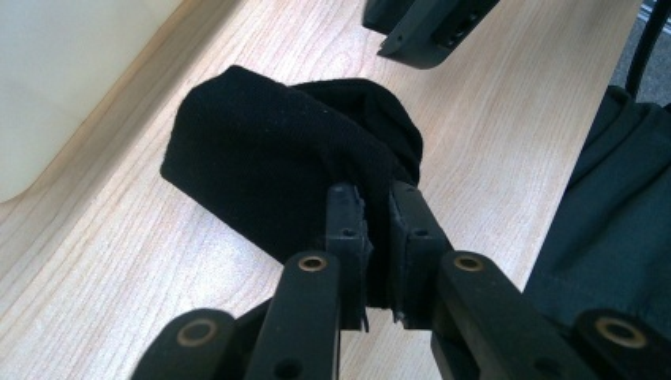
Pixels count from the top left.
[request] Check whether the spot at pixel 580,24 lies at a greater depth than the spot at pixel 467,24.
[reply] yep
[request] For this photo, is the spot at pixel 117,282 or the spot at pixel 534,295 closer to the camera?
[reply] the spot at pixel 117,282
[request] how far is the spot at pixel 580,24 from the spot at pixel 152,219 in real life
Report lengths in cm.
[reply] approximately 25.0 centimeters
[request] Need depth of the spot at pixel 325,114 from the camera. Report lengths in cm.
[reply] approximately 8.9 centimeters
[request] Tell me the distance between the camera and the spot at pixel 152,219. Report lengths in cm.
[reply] approximately 15.4 centimeters
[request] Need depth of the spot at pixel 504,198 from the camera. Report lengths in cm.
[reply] approximately 17.0 centimeters
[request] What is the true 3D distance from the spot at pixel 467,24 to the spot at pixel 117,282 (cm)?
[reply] approximately 17.2 centimeters
